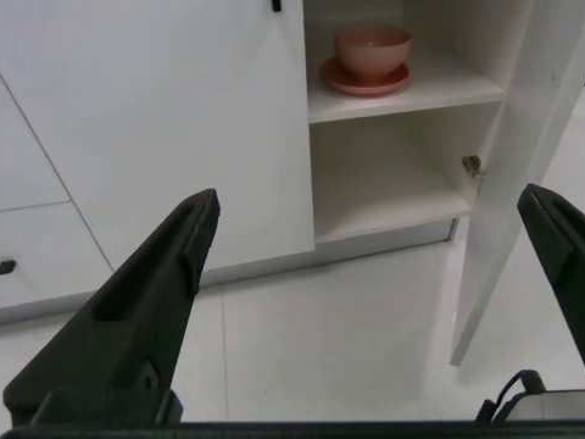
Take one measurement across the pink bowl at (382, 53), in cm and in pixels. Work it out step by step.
True size ≈ 12.3 cm
Endpoints: (338, 53), (407, 53)
Size in pixels = 407 − 338 = 69 px
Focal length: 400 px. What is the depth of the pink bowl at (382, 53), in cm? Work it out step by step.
Depth = focal length × true size / size in pixels = 400 × 12.3 / 69 = 71.3 cm
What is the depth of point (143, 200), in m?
0.654
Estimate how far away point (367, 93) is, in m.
0.694
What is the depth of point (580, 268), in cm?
10.1
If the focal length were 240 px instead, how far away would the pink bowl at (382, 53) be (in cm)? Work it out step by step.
Depth = focal length × true size / size in pixels = 240 × 12.3 / 69 = 42.8 cm
